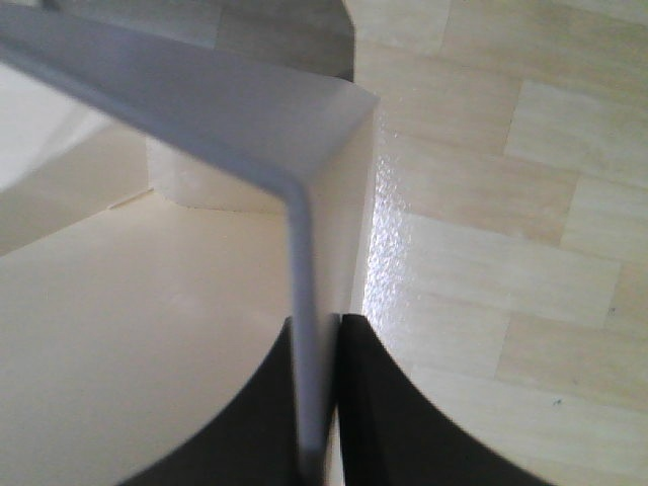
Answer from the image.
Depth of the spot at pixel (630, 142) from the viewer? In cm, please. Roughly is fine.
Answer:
82 cm.
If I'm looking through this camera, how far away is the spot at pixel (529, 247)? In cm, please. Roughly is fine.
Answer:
84 cm.
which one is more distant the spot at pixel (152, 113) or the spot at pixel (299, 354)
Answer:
The spot at pixel (299, 354).
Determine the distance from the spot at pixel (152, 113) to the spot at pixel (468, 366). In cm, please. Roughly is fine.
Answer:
86 cm.
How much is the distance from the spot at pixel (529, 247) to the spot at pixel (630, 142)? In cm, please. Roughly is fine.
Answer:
23 cm.
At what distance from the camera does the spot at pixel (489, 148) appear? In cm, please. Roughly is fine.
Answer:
82 cm.
